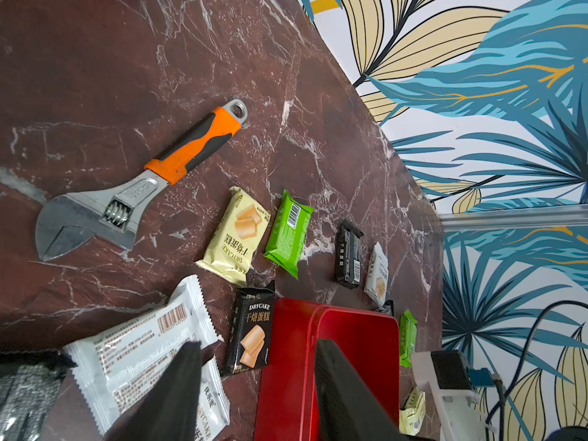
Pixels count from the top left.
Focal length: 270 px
Operator: You're trying to reach the green packet located at (291, 219). Move left or right? Format: JSON
Robot: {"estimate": "right"}
Operator: distance left right from fingers to the marble located at (49, 66), in millimeters? Format: JSON Use signs: + is left.
Robot: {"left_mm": 135}
Operator: How far apart are the jaw tips and the black packet located at (254, 303), in millimeters? Format: JSON
Robot: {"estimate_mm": 156}
